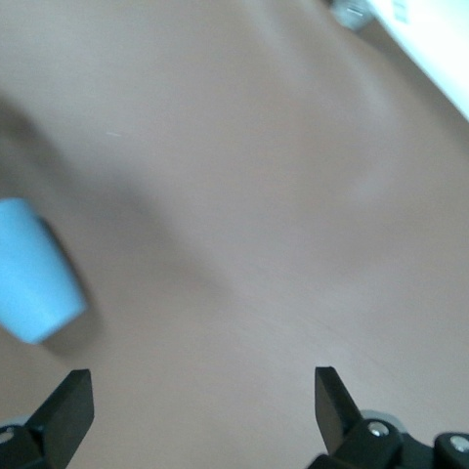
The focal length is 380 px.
Determine the axial distance between the fingertips and the cup located at 7,269. 5.2 inches
Before grasping the cup located at 7,269, what lateral and vertical alignment move is needed? left by 6.3 inches / up by 0.8 inches
